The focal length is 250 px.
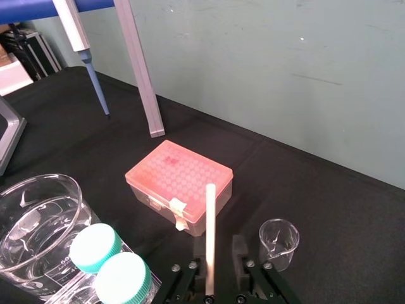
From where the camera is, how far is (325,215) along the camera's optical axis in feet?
1.03

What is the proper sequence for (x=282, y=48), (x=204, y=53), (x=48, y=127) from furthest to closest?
(x=204, y=53)
(x=282, y=48)
(x=48, y=127)

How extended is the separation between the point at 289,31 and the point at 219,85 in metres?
0.29

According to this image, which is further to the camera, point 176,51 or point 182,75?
point 182,75

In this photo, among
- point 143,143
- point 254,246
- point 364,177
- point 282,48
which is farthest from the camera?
point 282,48

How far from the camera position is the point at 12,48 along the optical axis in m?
1.39

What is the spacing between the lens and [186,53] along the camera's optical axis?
2.661 feet

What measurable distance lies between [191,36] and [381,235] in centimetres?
69.4

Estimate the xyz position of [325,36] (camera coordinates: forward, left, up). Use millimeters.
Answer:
(526, -257, 256)

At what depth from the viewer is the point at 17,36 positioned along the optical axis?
869mm

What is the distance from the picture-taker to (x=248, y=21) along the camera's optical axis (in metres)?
0.61

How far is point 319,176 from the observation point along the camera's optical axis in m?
0.36

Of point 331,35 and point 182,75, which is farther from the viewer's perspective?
point 182,75

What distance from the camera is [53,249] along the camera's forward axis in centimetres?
19.5

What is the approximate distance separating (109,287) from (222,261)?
15.7cm

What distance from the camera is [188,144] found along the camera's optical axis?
0.43m

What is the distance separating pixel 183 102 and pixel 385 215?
79.2 centimetres

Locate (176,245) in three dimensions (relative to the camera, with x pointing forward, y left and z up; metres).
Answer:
(0.305, 0.035, -0.110)

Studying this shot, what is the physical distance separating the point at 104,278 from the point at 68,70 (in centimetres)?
70.6

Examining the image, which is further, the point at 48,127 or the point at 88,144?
the point at 48,127

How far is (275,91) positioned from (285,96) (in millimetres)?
32

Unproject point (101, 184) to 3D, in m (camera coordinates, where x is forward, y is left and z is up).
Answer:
(0.388, 0.162, -0.045)

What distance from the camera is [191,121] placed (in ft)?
1.58
